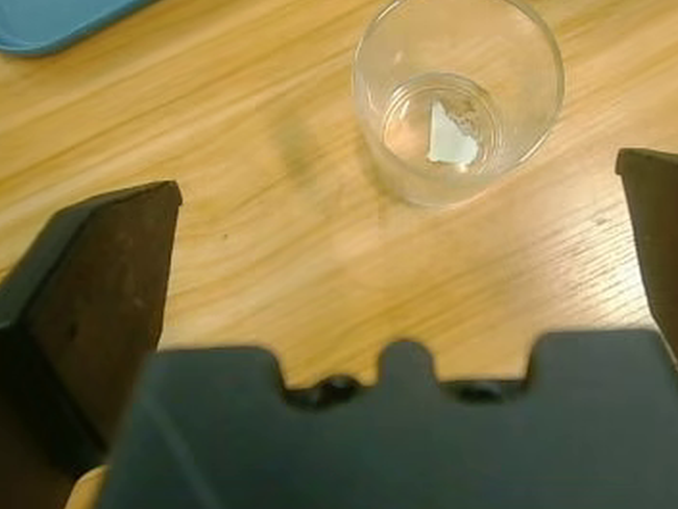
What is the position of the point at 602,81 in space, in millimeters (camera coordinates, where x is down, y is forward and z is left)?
(-84, 263, -128)

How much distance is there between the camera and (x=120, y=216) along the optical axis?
3.99 inches

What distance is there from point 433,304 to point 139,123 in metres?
0.164

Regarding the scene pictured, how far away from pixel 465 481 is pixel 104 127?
10.89 inches

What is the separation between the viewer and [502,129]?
0.258 metres

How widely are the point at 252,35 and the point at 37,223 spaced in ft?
0.443

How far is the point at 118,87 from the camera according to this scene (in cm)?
28.2

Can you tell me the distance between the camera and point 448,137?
10.42 inches

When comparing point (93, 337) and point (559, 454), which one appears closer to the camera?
point (559, 454)

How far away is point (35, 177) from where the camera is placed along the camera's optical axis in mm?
282

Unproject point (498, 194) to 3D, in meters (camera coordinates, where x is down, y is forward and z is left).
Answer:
(-0.028, 0.265, -0.076)

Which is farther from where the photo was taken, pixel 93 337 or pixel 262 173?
pixel 262 173

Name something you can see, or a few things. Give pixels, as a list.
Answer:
- small clear glass cup (458,93)

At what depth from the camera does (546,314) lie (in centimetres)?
26.0

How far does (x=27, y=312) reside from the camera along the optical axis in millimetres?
79

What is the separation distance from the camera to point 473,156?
262mm

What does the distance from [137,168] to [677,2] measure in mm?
275

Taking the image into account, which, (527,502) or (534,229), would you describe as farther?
(534,229)
